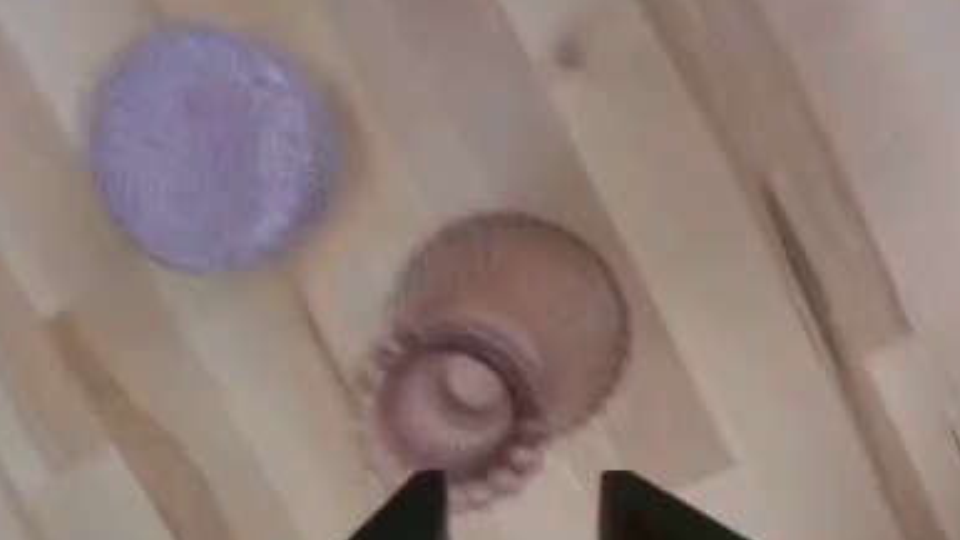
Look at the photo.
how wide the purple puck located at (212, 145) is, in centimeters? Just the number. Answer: 6.3
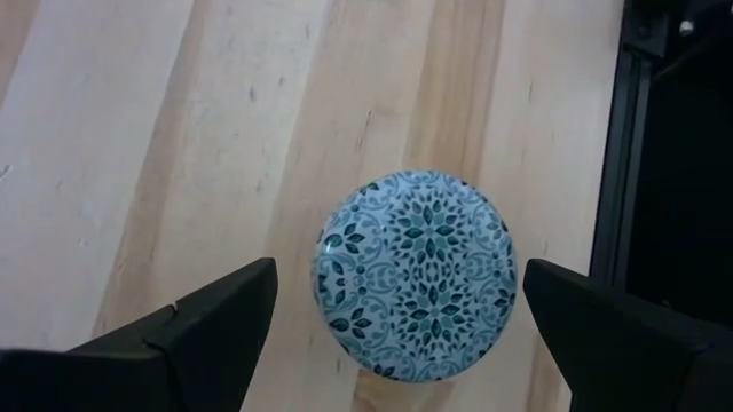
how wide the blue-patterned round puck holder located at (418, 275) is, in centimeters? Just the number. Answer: 5.8
